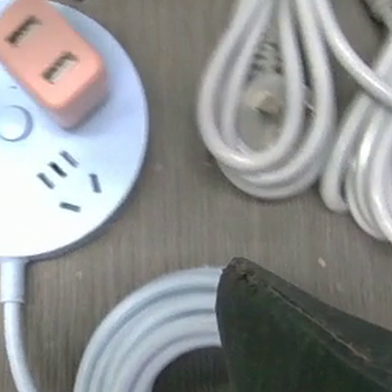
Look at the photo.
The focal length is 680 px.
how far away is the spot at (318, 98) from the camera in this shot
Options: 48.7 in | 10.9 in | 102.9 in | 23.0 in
10.9 in

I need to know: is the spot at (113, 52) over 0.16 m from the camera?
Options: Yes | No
Yes

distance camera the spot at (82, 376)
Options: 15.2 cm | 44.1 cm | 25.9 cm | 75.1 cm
25.9 cm

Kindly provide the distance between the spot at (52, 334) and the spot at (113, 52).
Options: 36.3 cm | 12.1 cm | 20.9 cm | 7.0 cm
12.1 cm

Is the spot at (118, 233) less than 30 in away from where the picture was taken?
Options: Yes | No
Yes

